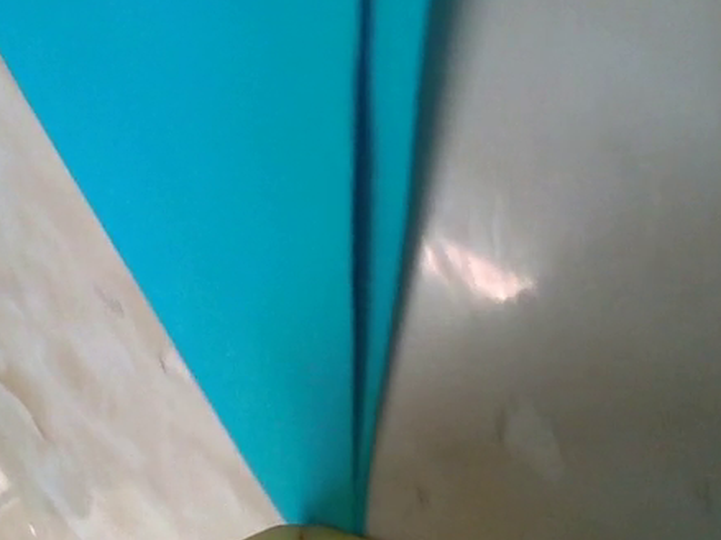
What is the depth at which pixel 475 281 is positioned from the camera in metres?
0.063

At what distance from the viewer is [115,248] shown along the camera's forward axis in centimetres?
9.4

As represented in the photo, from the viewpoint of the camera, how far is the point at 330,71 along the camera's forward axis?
2.57 inches

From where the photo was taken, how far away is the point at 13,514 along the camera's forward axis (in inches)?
6.38

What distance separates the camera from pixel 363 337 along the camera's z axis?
2.89 inches

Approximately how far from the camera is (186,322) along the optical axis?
0.296ft

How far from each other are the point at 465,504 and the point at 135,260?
0.057m

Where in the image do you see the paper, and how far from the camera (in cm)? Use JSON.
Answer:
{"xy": [232, 163], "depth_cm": 7.6}

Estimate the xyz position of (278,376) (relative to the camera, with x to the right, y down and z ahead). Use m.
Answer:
(-0.011, 0.014, 0.083)

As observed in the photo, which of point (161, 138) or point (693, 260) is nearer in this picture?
point (693, 260)

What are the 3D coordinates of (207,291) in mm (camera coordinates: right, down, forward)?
(-21, 3, 86)

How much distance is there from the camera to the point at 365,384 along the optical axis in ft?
0.247

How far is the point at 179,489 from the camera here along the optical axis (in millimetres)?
108

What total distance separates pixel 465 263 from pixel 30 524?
0.491 feet

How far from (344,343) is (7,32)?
0.069 metres

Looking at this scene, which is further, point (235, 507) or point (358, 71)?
point (235, 507)

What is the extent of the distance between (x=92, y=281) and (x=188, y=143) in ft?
0.122
